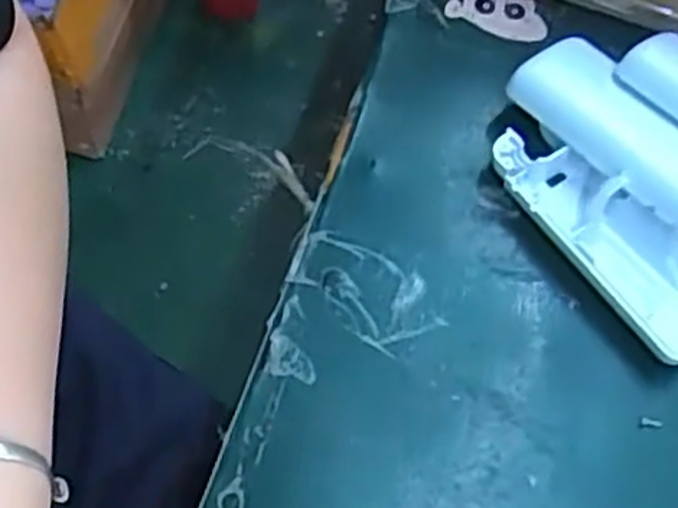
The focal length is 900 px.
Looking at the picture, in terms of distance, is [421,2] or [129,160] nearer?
[421,2]

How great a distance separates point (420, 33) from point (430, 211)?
8.0 cm

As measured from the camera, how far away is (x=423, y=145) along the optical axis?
1.095ft

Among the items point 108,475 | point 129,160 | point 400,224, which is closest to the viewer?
point 400,224

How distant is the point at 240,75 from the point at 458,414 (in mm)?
967

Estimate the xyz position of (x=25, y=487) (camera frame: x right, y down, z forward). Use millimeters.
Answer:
(-86, 63, 241)

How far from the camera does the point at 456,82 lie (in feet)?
1.136

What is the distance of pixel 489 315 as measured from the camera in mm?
312

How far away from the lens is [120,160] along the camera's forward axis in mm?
1153

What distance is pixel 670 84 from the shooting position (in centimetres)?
31.9

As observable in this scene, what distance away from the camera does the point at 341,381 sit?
302 millimetres

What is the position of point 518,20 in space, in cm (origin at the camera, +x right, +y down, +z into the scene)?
(7.2, -9.5, 36.3)

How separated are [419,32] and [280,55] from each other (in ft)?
2.989

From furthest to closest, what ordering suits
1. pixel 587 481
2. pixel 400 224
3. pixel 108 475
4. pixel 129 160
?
pixel 129 160 > pixel 108 475 > pixel 400 224 > pixel 587 481

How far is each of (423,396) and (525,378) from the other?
1.34 inches

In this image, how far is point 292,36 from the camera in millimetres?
1241

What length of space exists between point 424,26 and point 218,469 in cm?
19.0

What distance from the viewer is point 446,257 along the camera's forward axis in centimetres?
31.9

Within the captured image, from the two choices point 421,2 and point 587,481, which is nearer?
point 587,481

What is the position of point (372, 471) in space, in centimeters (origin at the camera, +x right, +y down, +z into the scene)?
(1.0, 6.8, 29.2)

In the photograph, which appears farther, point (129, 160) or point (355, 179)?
point (129, 160)

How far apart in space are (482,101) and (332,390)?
0.405ft

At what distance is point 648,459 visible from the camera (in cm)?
29.4
